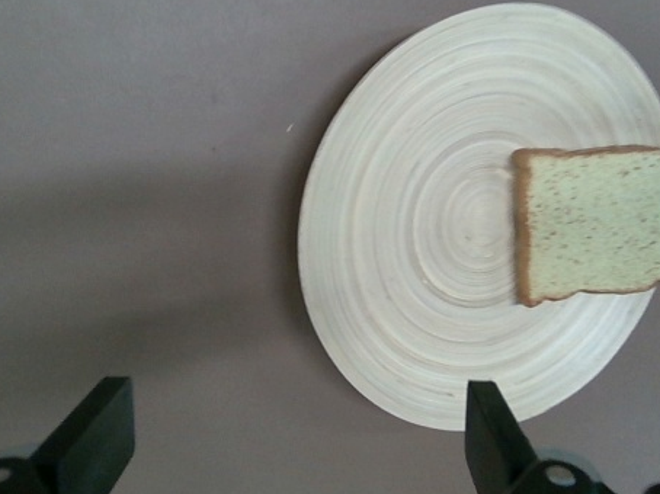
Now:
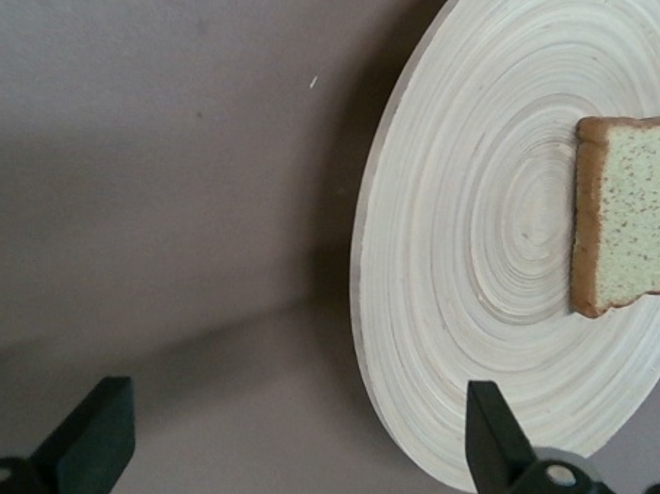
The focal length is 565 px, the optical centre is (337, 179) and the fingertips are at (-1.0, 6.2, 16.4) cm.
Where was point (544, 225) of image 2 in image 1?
[486, 231]
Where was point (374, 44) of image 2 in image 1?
[332, 101]
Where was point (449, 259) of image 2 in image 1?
[393, 250]
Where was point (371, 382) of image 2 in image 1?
[322, 333]
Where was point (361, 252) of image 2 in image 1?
[301, 236]
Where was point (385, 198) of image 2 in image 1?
[322, 203]
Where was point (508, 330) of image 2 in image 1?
[453, 310]
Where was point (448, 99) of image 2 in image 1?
[377, 137]
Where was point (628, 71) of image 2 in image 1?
[559, 112]
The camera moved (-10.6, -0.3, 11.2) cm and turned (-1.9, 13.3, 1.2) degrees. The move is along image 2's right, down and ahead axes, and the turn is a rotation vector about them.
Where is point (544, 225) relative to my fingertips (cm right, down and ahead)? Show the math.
In image 1: (486, 231)
Lens distortion: small
Corrected for the turn = (486, 231) rotated by (1.9, -13.3, -1.2) degrees = (352, 209)
Shift in x = 352 - 544 = -192 px
Pixels from centre = 352 - 337 = 15 px
Depth = (focal length * move right - pixels from centre * move ahead) / shift = (565 * (-10.6) - 15 * 11.2) / (-192) = (-5989 - 168) / (-192) = -6157 / (-192) = 32.1 cm
Right of the camera = (x - centre x) * depth / focal length = (544 - 337) * 32.1 / 565 = 11.8 cm
Down from the camera = (y - centre y) * depth / focal length = (225 - 179) * 32.1 / 565 = 2.6 cm
Offset = (right, down, depth) - fingertips = (11.8, 2.6, 32.1) - (-1.0, 6.2, 16.4) = (12.8, -3.6, 15.7) cm
Would the fingertips close on that exact spot? no
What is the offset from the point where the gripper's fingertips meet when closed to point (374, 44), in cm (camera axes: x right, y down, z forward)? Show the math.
In image 1: (332, 101)
Lens distortion: small
Corrected for the turn = (332, 101) rotated by (1.9, -13.3, -1.2) degrees = (196, 81)
Shift in x = 196 - 374 = -178 px
Pixels from centre = 196 - 337 = -141 px
Depth = (focal length * move right - pixels from centre * move ahead) / shift = (565 * (-10.6) - (-141) * 11.2) / (-178) = (-5989 - (-1579.2)) / (-178) = -4409.8 / (-178) = 24.8 cm
Right of the camera = (x - centre x) * depth / focal length = (374 - 337) * 24.8 / 565 = 1.6 cm
Down from the camera = (y - centre y) * depth / focal length = (44 - 179) * 24.8 / 565 = -5.9 cm
Offset = (right, down, depth) - fingertips = (1.6, -5.9, 24.8) - (-1.0, 6.2, 16.4) = (2.6, -12.1, 8.4) cm
Would the fingertips close on that exact spot? no
